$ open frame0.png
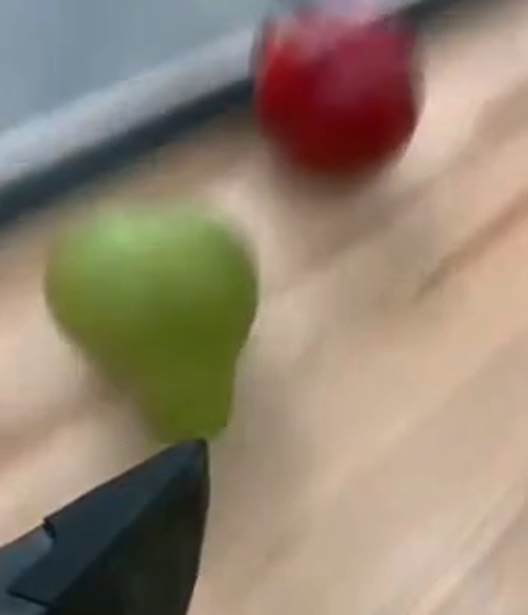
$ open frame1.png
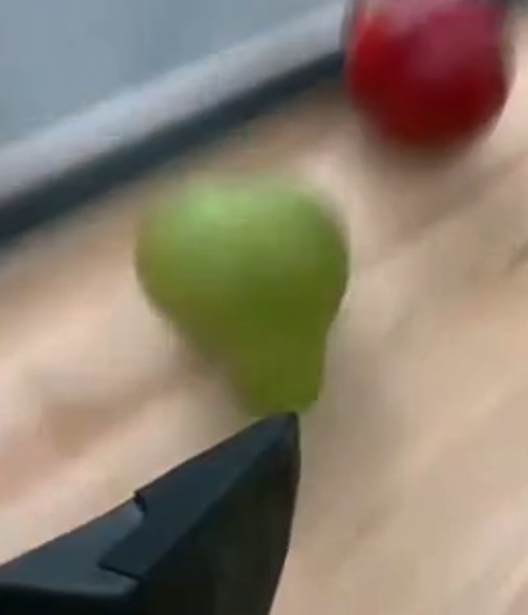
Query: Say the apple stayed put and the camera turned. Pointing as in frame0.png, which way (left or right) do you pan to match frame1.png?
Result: left
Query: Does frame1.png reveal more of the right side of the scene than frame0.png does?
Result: no
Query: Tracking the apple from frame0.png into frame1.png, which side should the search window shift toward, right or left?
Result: right
